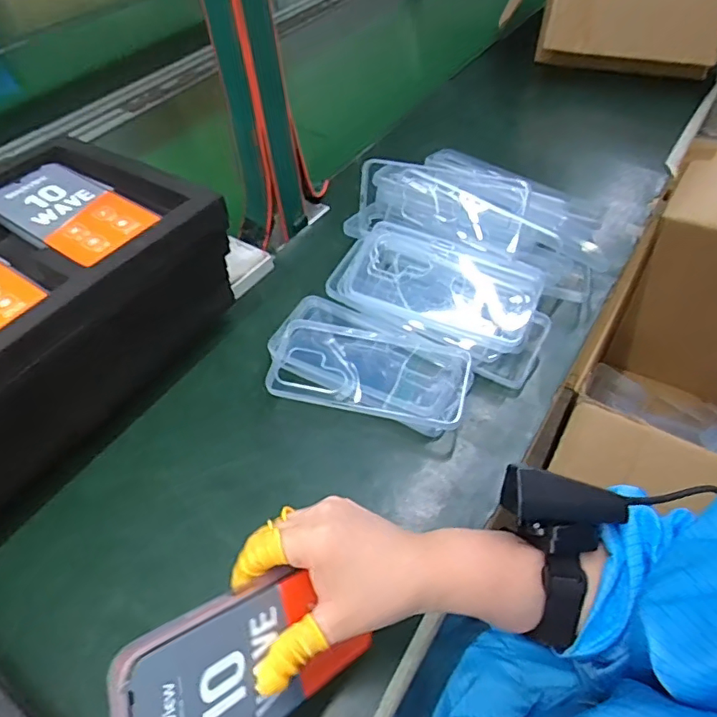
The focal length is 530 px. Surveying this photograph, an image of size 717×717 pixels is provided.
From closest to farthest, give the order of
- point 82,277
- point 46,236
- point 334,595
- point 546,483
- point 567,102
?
1. point 334,595
2. point 546,483
3. point 82,277
4. point 46,236
5. point 567,102

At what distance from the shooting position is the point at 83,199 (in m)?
0.464

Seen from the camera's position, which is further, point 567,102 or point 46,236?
point 567,102

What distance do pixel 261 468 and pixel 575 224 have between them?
407 mm

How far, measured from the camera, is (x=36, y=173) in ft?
1.621

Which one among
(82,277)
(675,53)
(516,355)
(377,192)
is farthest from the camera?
(675,53)

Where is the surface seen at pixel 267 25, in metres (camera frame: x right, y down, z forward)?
(-0.082, -0.299, 0.480)

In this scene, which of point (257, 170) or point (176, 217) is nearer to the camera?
point (176, 217)

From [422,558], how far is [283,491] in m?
0.167

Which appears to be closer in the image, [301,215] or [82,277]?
[82,277]

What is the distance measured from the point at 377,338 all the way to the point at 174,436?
7.95 inches

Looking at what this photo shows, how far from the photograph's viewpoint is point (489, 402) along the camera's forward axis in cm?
48.7

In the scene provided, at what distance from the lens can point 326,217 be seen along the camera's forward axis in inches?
26.21

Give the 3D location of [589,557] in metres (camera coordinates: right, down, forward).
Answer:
(0.138, 0.119, 0.309)

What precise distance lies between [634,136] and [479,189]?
45.6 centimetres

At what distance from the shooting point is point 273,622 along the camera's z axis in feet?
0.918

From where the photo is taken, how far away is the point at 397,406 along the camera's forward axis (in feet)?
1.482

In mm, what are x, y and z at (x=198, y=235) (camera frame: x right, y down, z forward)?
(-131, -101, 435)

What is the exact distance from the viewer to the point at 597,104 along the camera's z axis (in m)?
0.870

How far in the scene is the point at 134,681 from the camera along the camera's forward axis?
0.219 metres

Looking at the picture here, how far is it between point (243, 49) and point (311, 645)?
47.6cm

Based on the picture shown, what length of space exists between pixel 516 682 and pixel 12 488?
0.448 meters

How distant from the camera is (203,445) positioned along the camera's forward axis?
17.44 inches
